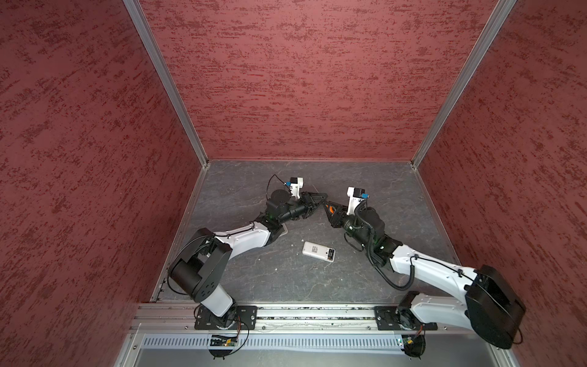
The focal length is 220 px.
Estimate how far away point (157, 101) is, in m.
0.874
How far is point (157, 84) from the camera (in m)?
0.875
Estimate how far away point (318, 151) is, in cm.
122.5
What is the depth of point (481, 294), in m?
0.417
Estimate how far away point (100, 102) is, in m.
0.623
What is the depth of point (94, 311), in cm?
60.2
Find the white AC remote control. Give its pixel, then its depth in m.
(326, 253), 0.888 m
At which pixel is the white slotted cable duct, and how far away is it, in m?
(302, 342), 0.715 m
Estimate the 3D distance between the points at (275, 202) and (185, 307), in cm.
52.4
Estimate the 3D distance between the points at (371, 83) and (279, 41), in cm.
40.5
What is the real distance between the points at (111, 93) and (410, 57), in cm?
102.4
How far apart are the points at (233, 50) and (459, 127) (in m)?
0.973
